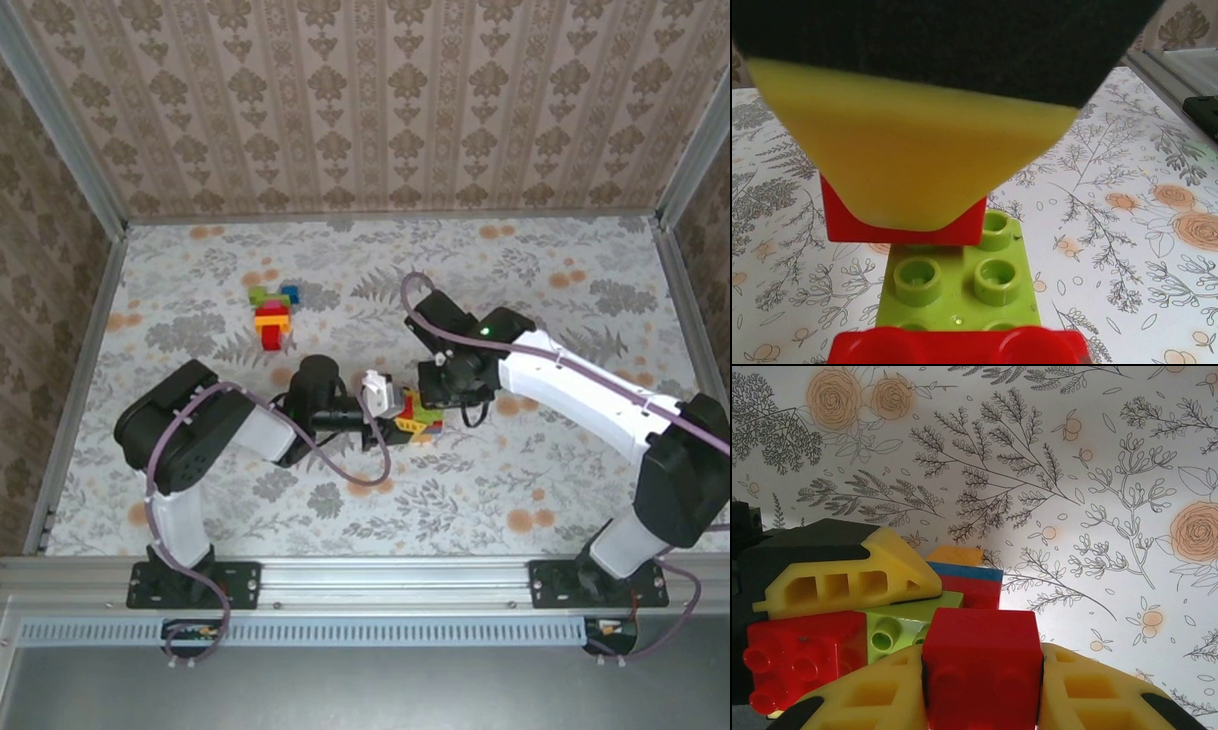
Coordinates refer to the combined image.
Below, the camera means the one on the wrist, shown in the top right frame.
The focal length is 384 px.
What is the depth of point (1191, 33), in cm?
53.9
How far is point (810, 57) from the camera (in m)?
0.037
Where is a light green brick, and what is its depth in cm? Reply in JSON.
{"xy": [962, 278], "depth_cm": 8.1}
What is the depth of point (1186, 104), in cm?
38.3
